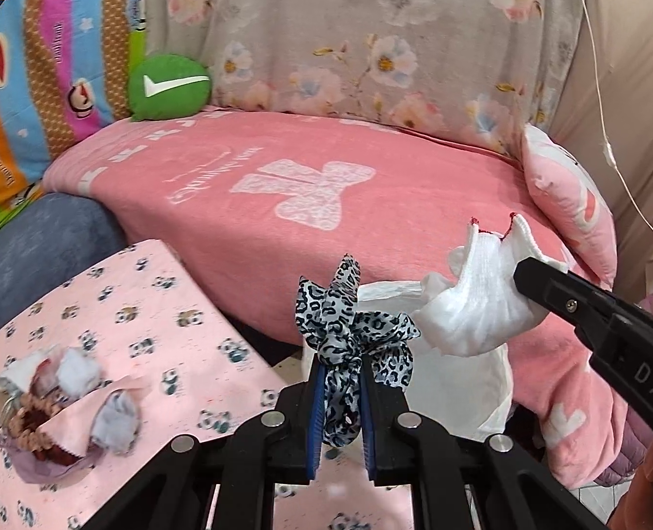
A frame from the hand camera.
### What depth would a depth sensor at the camera report for the spot at (294,341) in centimetres?
52.0 centimeters

### Determine the distance from the spot at (312,494) to the spot at (240,127). [centimetres]
89.3 centimeters

### camera to the spot at (553,112) distance pls
[centimetres]
60.6 centimeters

### Is the spot at (564,364) farther from the camera than the spot at (312,494)?
yes

### I'd like to know the distance between the spot at (310,102) and the spot at (553,112). [centimetres]
79.1 centimeters

### Judge whether the spot at (240,127) lies more than 40 centimeters away from the camera.
yes

